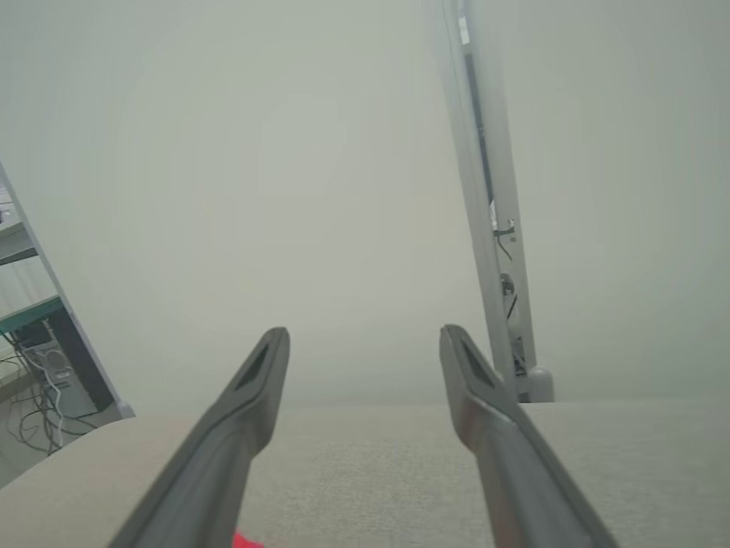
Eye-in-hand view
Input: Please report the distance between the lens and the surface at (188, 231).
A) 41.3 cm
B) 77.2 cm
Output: B
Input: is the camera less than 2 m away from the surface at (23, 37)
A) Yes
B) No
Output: A
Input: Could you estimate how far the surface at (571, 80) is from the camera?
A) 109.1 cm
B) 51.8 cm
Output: B
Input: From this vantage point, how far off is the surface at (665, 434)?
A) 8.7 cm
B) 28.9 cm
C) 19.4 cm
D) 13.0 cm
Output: B
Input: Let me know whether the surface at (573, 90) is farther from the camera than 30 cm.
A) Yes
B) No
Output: A
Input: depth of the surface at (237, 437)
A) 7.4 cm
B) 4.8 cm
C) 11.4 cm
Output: A
